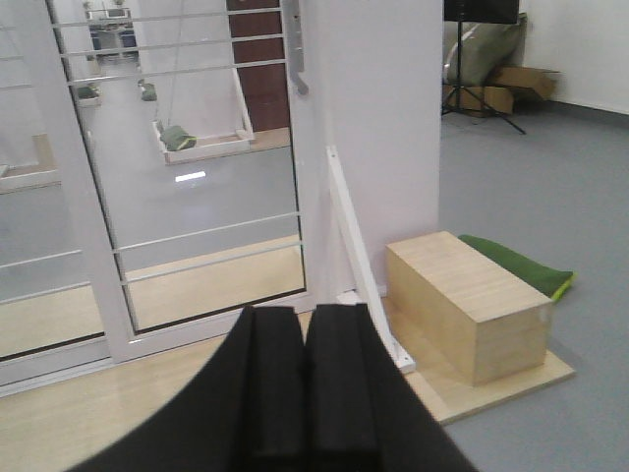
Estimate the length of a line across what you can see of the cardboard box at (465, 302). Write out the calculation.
True size: about 30.8 cm
Endpoints: (436, 348), (493, 262)
Size in the image = sqrt((493 - 436)^2 + (348 - 262)^2) = 103 px
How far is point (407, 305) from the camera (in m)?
1.580
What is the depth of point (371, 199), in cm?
159.3
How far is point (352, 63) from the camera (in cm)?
143.0
